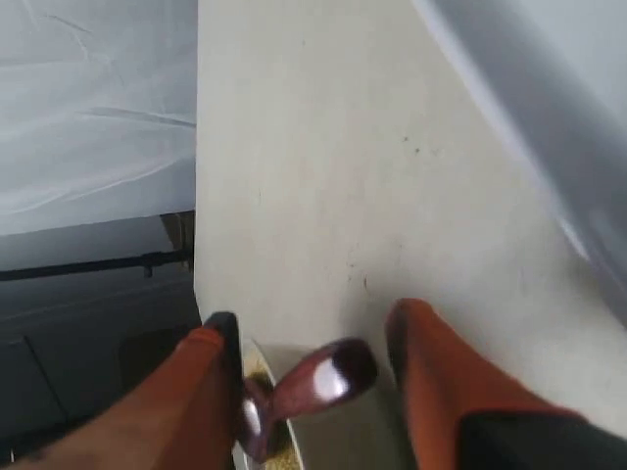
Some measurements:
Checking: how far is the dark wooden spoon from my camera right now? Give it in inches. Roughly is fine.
5 inches
